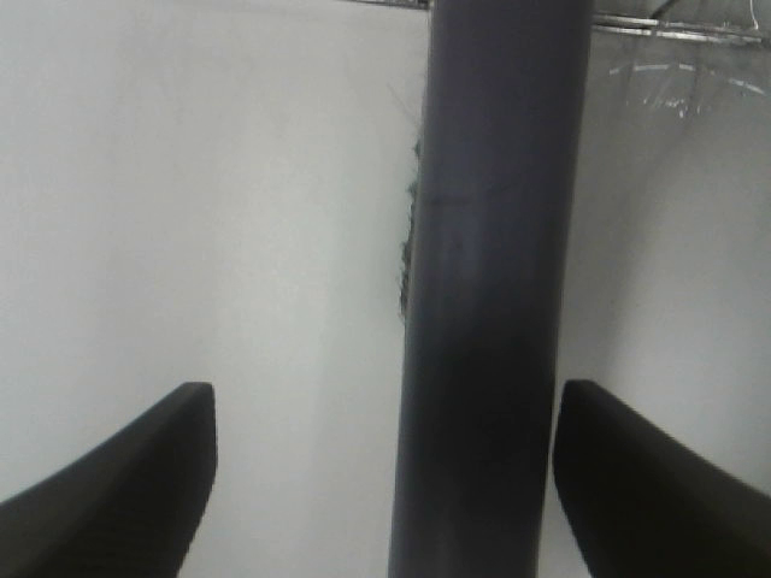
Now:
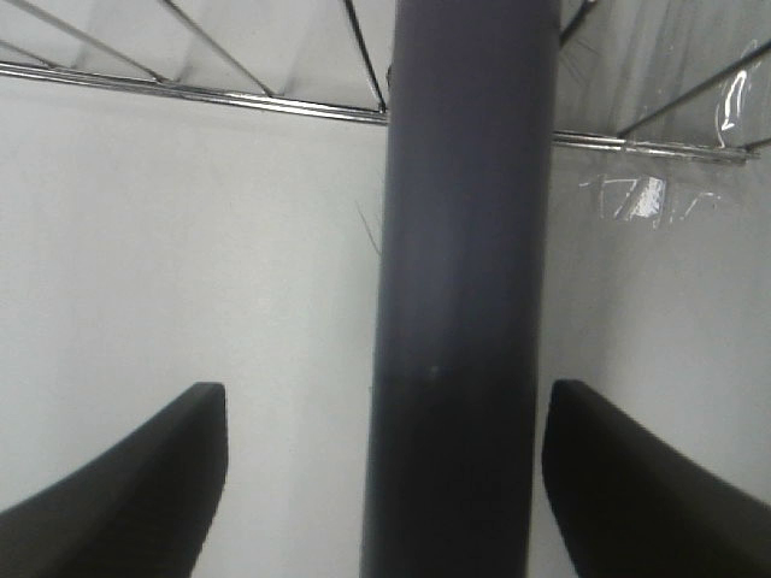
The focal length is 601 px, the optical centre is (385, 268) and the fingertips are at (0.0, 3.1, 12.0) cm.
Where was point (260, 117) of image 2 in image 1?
[292, 0]
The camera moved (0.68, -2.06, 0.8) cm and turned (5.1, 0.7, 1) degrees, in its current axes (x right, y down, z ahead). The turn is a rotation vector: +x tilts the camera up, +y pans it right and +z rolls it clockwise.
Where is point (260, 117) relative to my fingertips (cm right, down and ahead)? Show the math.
In image 1: (292, 0)
Lens distortion: small
With the camera's turn undone = (292, 0) rotated by (-5.1, -0.7, -1) degrees = (284, 63)
Parallax in y = 63 - 117 = -54 px
Pixels from centre = 63 - 268 = -205 px
Depth = (focal length × move down - pixels from centre × move ahead) / parallax = (601 × (-2.06) - (-205) × 0.8) / (-54) = (-1238.06 - (-164)) / (-54) = -1074.06 / (-54) = 19.9 cm
Right of the camera = (x - centre x) × depth / focal length = (260 - 385) × 19.9 / 601 = -4.1 cm
Down from the camera = (y - centre y) × depth / focal length = (117 - 268) × 19.9 / 601 = -5.0 cm
From the fingertips = (right, down, depth) - fingertips = (-4.1, -5.0, 19.9) - (0.0, 3.1, 12.0) = (-4.1, -8.1, 7.9) cm
Between the fingers? no
